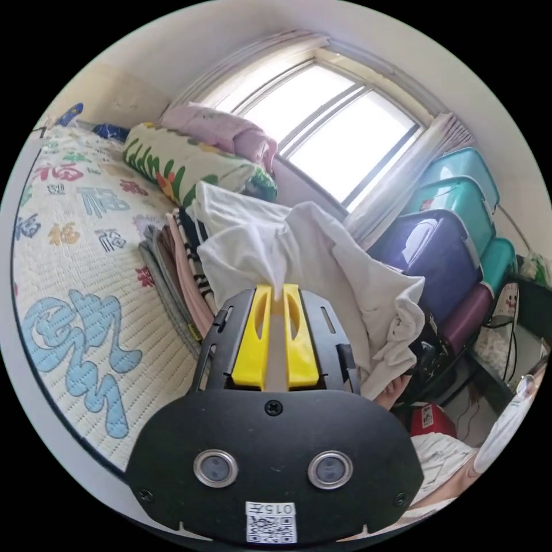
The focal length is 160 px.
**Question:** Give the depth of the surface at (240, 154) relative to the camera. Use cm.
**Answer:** 58.2 centimetres

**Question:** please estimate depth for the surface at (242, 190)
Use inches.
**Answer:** 22.8 inches

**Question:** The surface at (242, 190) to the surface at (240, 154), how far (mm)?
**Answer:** 203 millimetres

